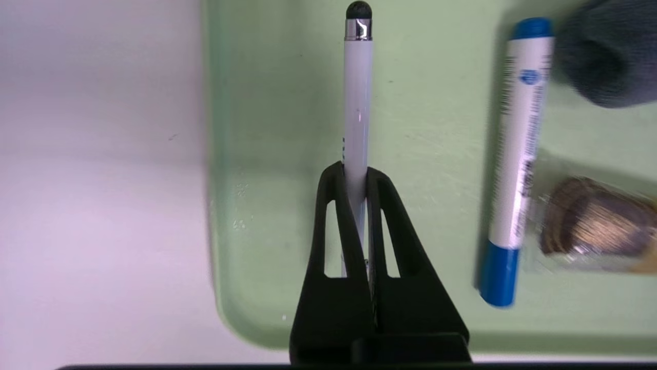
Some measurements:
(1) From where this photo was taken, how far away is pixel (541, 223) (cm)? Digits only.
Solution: 16.3
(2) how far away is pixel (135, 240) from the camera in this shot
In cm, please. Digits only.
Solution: 17.8
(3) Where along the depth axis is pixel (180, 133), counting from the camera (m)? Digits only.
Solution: 0.160
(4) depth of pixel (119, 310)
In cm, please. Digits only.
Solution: 19.3
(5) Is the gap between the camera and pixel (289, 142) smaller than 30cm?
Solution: Yes
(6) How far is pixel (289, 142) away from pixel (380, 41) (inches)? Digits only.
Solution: 2.5
